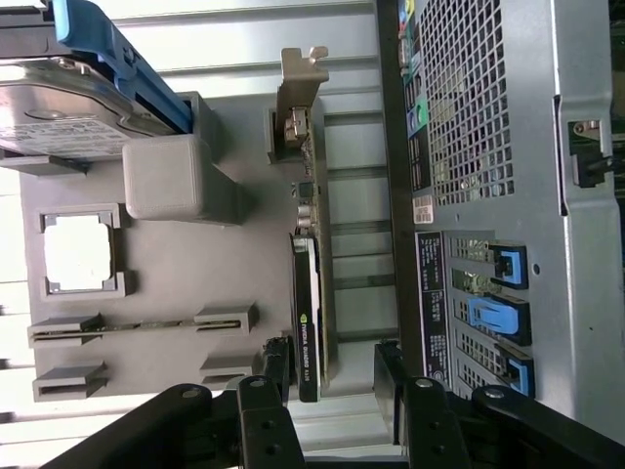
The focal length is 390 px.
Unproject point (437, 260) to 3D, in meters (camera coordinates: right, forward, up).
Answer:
(0.086, 0.264, -0.014)

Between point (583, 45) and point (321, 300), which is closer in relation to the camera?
point (583, 45)

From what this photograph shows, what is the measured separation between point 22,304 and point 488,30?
336 millimetres

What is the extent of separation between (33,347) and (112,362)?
0.050 metres

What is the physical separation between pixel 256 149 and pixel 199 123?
5.1 cm

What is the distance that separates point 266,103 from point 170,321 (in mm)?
170

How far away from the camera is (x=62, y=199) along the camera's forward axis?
0.886 feet

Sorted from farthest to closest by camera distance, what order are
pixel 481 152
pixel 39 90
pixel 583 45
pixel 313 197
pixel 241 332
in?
pixel 241 332 > pixel 313 197 > pixel 481 152 > pixel 39 90 > pixel 583 45

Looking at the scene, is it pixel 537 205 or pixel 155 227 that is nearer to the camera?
pixel 537 205

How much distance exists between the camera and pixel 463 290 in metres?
0.242

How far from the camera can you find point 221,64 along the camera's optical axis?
0.908 feet

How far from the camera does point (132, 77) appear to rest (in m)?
0.152

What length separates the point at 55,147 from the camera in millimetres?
217

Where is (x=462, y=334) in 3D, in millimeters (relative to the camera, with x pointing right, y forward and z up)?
(97, 245, -61)

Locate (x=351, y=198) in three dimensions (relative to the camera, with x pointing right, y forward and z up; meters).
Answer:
(0.029, 0.281, 0.030)

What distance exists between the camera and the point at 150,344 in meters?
0.273

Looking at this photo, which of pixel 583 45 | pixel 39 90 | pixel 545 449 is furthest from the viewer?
pixel 39 90

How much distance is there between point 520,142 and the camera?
0.133m

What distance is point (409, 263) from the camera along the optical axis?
0.267 m

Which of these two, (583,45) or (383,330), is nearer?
(583,45)

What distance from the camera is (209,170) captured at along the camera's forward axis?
0.475ft

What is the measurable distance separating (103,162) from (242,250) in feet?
0.382

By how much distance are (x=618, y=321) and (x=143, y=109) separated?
0.655ft
